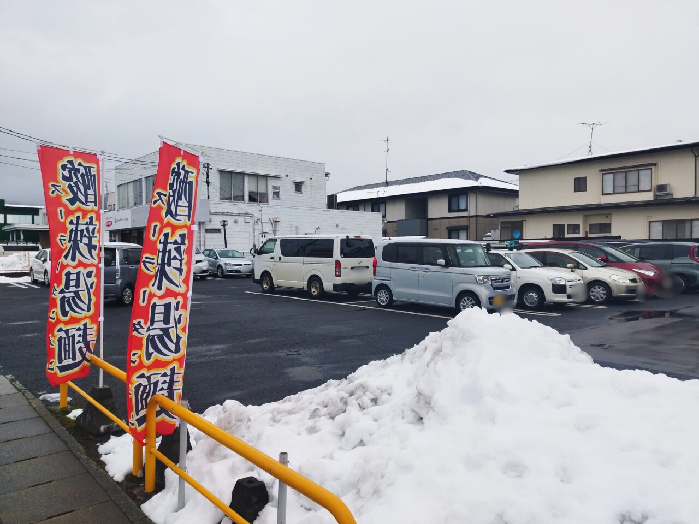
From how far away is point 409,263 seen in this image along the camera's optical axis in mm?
12328

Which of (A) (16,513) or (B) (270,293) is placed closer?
(A) (16,513)

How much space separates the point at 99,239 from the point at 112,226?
2908 cm

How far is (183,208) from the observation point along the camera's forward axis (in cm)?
334

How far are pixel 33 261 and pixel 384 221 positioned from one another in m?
23.7

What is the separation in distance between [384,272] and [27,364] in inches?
317

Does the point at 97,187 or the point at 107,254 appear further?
the point at 107,254

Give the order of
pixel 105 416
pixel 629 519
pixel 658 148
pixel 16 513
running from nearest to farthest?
1. pixel 629 519
2. pixel 16 513
3. pixel 105 416
4. pixel 658 148

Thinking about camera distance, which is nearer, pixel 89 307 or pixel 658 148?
pixel 89 307

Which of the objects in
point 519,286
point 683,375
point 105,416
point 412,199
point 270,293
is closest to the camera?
point 105,416

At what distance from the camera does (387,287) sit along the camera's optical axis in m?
12.9

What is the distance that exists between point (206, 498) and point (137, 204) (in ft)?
113

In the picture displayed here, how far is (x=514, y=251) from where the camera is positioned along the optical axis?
14.0 m

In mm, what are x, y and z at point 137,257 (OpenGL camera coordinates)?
(-5965, 131, -14102)

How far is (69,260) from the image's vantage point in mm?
4637

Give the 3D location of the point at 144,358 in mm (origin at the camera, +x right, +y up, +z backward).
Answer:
(-1344, -633, -3295)

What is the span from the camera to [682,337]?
8844 mm

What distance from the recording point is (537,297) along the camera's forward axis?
1266cm

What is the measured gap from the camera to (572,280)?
12.4m

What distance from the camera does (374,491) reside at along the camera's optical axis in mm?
2781

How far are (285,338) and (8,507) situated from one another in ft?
19.3

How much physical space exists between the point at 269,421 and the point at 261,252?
42.8 feet

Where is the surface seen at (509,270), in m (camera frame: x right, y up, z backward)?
(3.77, -0.20, -11.84)
